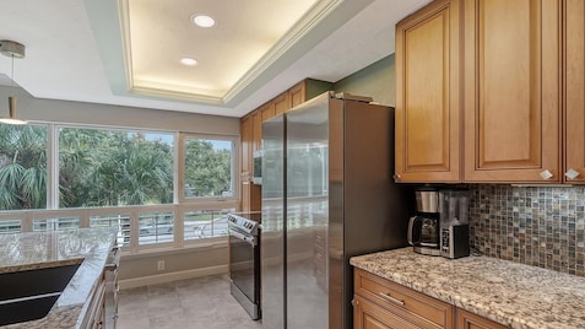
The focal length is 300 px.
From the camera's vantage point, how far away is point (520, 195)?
61.1 inches

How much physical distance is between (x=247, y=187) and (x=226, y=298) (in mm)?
1452

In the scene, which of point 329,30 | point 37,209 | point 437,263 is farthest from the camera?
point 37,209

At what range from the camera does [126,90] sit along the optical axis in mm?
2957

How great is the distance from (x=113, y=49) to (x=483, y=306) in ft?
8.23

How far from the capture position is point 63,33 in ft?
6.06

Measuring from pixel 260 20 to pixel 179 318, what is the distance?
2688 mm

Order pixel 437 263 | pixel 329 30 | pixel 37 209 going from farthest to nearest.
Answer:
pixel 37 209 > pixel 329 30 > pixel 437 263

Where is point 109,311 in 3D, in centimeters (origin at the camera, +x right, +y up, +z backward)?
(-125, -100, -199)

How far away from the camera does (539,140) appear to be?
1.21 meters

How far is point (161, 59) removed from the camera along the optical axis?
107 inches

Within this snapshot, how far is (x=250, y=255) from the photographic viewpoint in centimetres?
280

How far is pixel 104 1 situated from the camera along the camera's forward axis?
153cm

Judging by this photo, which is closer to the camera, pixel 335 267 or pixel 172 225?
pixel 335 267

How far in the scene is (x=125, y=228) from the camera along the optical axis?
12.0ft

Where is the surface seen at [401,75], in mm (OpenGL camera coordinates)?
(638, 517, -1777)

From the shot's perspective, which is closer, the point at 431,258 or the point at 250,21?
the point at 431,258

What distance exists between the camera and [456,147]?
1.49 metres

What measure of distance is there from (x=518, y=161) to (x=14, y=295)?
2.48 metres

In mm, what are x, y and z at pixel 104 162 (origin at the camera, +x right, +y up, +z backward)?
(-2326, 17, -3654)

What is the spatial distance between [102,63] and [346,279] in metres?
2.36

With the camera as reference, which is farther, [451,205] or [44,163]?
[44,163]

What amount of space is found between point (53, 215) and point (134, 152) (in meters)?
1.10
